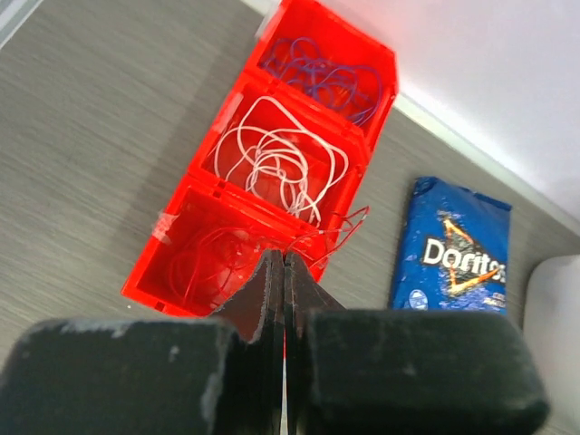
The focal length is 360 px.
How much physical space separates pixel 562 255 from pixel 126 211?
63.3 cm

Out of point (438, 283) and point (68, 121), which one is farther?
point (438, 283)

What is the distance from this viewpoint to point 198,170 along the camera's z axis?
33.0cm

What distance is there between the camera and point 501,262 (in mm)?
477

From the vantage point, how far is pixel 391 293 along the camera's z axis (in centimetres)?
45.5

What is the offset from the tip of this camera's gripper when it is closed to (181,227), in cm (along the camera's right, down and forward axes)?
(-11.1, -1.0, 22.2)

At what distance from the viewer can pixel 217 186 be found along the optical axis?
33.2cm

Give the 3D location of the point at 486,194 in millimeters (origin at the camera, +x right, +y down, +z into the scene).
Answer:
(290, -37, 524)

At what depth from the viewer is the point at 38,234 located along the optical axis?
352mm

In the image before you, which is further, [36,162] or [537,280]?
[537,280]

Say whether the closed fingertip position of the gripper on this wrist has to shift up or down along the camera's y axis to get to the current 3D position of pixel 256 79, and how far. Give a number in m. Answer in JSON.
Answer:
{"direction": "up", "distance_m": 0.160}

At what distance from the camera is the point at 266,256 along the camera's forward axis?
5.54 inches

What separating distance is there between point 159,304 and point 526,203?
0.546 meters

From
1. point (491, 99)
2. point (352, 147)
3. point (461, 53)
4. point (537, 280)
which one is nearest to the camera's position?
point (352, 147)

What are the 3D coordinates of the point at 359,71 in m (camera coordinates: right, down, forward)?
(0.088, -0.191, 0.457)

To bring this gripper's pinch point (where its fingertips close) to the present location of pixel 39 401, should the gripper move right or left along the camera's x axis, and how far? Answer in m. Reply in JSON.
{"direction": "left", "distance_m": 0.018}

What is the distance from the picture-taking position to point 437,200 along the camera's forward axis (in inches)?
18.09

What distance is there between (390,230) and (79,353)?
46.3cm

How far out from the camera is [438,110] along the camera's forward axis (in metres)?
0.511

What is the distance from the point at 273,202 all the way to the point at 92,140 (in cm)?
20.7

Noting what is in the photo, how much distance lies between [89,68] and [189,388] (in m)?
0.451

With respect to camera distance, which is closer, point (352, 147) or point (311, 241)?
point (311, 241)

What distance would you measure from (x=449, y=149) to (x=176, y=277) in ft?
1.352

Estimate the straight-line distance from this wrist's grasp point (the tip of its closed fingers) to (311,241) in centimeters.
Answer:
20.8

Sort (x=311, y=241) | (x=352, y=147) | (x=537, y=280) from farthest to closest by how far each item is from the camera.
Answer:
(x=537, y=280), (x=352, y=147), (x=311, y=241)

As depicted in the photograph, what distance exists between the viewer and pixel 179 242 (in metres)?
0.381

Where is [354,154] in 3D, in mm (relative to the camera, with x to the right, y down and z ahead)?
(72, -73, 401)
